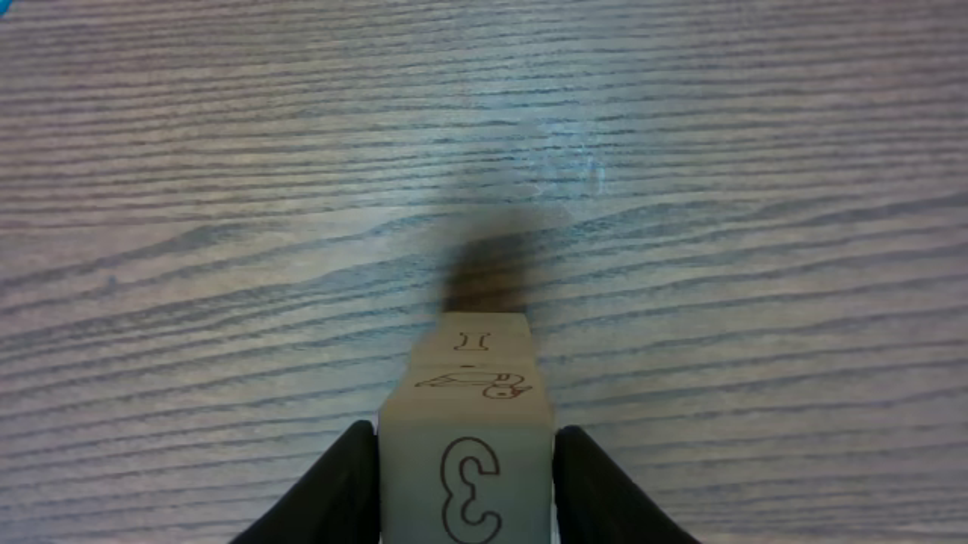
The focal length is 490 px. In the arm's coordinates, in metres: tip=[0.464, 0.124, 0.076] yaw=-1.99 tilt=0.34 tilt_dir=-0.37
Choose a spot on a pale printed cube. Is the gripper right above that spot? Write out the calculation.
Pale printed cube: pixel (465, 452)
Where the gripper would land: (478, 449)
Error right in the picture ~ -0.002 m
Error up in the picture ~ 0.005 m
Picture right, in the arm's axes = (cos(yaw), sin(yaw)) = (cos(-1.99), sin(-1.99)) = (-0.407, -0.913)
Picture up, in the arm's axes = (-sin(yaw), cos(yaw)) = (0.913, -0.407)
Move = error right * picture right + error up * picture up = -0.002 * (-0.407, -0.913) + 0.005 * (0.913, -0.407) = (0.005, 0.000) m
Target = tip + move = (0.464, 0.124) + (0.005, 0.000) = (0.469, 0.124) m
Length of the move = sqrt(0.005**2 + 0.000**2) = 0.005 m
Lined up (within 0.02 m)? 0.005 < 0.02, so yes
